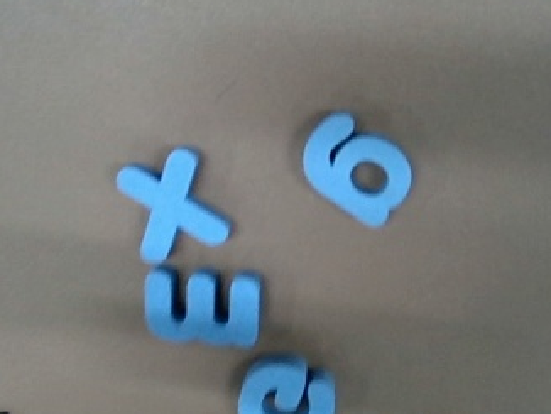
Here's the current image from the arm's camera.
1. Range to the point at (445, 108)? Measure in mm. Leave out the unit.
194
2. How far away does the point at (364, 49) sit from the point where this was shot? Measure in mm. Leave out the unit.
190
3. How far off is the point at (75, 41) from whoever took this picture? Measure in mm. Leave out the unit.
194
